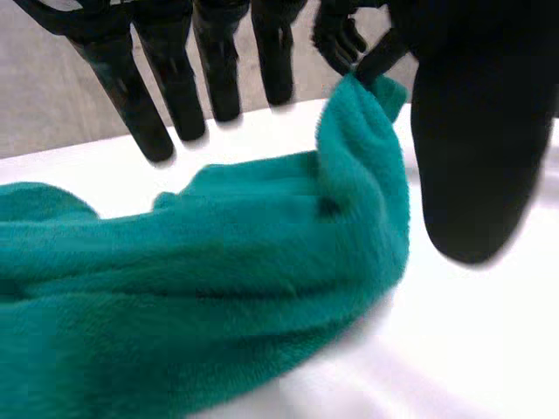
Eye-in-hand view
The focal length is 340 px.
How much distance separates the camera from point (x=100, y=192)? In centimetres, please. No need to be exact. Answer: 40 centimetres
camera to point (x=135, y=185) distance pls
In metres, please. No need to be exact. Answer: 0.42 metres
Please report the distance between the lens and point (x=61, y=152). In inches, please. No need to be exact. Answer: 25 inches
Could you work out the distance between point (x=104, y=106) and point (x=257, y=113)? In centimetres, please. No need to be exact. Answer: 34 centimetres
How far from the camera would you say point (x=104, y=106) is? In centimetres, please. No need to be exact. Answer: 69 centimetres
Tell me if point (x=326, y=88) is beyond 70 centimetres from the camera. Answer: Yep
